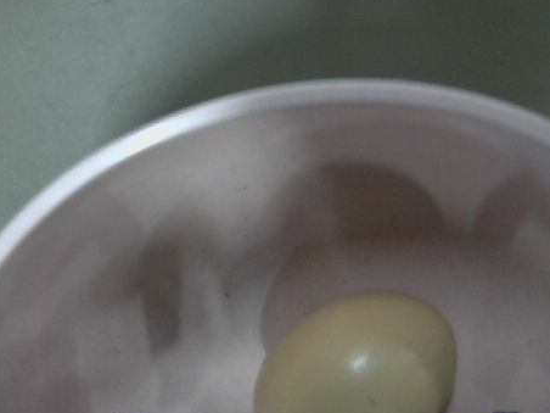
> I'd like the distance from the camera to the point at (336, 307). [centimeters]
14.8 cm.
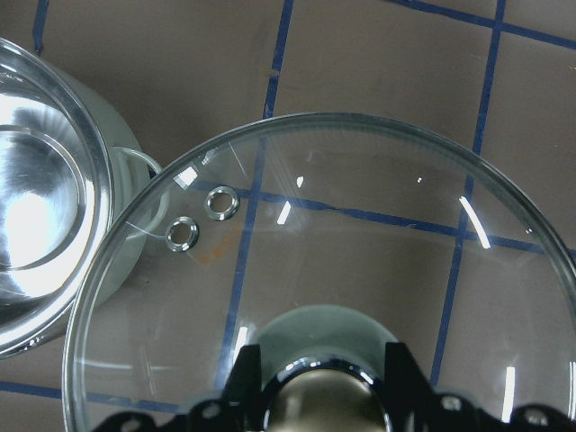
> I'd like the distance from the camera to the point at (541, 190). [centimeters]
47.8 cm.
